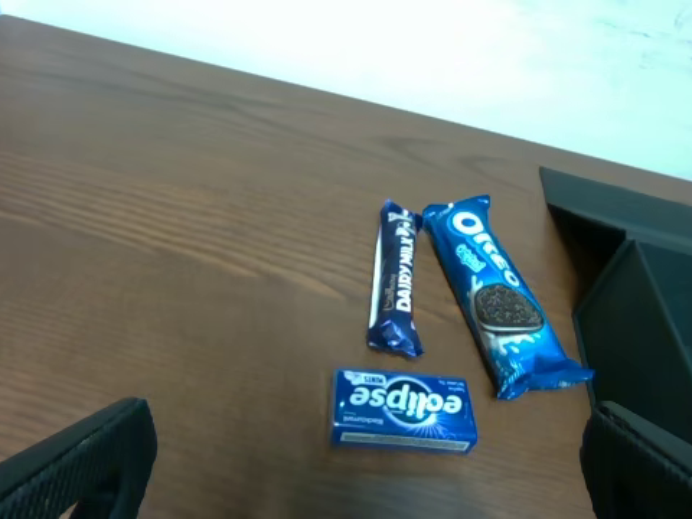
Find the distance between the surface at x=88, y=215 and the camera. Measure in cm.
35.2
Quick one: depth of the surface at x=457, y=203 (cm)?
38.0
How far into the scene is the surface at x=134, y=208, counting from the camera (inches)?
14.5
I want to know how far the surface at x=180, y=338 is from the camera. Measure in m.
0.285
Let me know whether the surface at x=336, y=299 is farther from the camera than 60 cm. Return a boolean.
False
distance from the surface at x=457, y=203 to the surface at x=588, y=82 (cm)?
31.0
